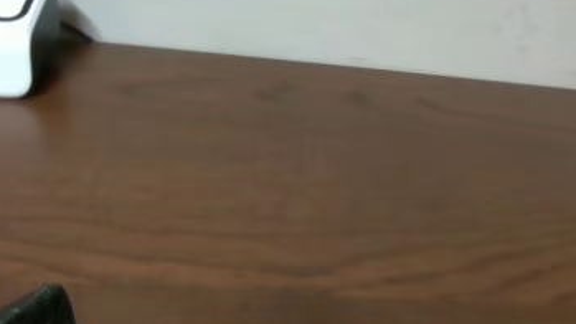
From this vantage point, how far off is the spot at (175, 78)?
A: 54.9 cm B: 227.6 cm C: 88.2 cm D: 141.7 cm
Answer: A: 54.9 cm
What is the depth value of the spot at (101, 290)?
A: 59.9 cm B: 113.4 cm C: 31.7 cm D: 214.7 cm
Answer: C: 31.7 cm
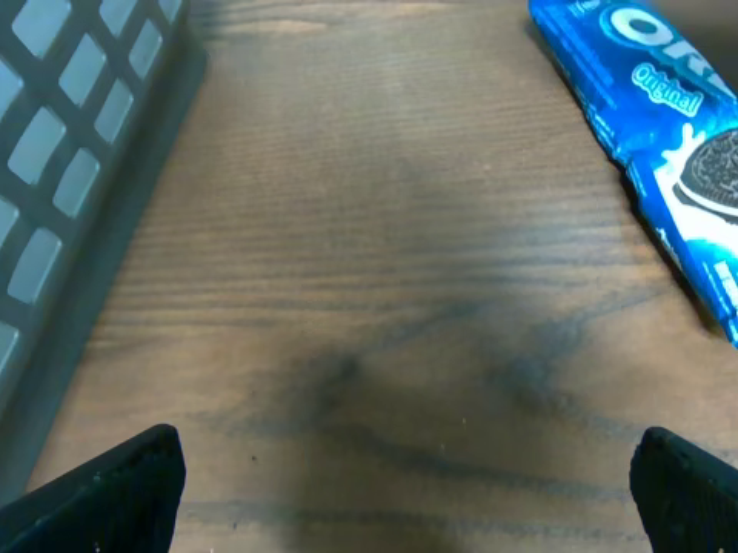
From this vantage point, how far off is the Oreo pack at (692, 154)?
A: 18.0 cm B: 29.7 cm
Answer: A: 18.0 cm
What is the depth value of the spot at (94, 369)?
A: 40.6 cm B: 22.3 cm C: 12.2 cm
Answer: B: 22.3 cm
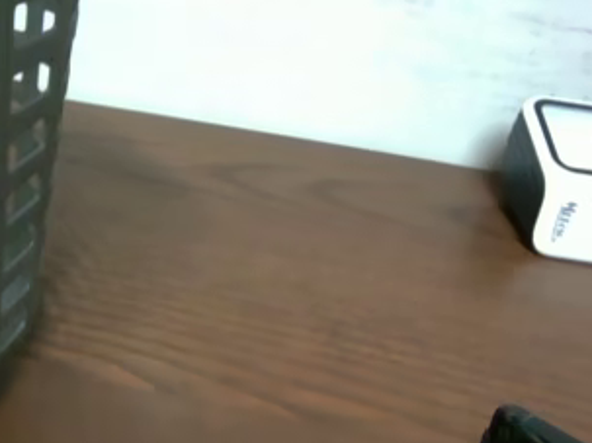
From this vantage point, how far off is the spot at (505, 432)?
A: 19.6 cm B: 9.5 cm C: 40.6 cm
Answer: B: 9.5 cm
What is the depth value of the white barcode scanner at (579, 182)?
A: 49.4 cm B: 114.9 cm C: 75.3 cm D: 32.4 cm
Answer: A: 49.4 cm
